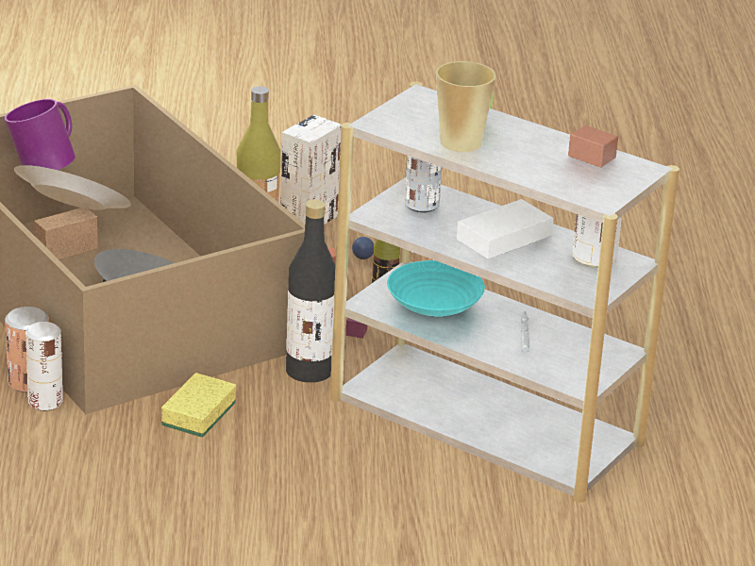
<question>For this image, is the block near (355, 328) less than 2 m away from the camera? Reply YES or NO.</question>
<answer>NO</answer>
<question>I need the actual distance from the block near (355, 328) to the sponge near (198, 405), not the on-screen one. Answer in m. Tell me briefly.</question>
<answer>Just about 0.36 m.</answer>
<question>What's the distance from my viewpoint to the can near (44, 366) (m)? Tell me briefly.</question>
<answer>About 3.47 m.</answer>
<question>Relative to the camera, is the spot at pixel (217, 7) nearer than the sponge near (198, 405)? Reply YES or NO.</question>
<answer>NO</answer>
